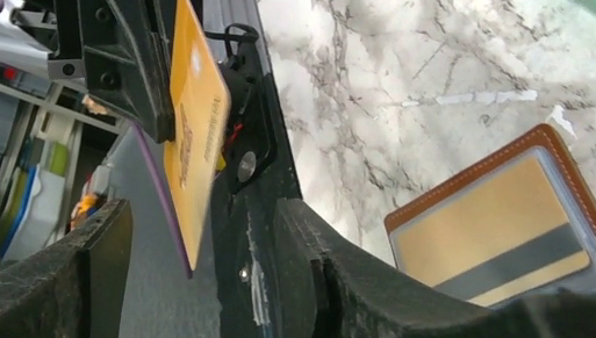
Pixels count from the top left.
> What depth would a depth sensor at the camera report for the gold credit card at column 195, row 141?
151 millimetres
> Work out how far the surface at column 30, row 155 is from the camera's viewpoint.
2322 millimetres
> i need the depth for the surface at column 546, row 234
229 millimetres
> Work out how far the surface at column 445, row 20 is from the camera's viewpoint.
330 millimetres
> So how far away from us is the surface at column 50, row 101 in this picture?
2509 millimetres
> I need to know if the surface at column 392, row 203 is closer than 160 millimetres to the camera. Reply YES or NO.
NO
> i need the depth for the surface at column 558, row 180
234 millimetres
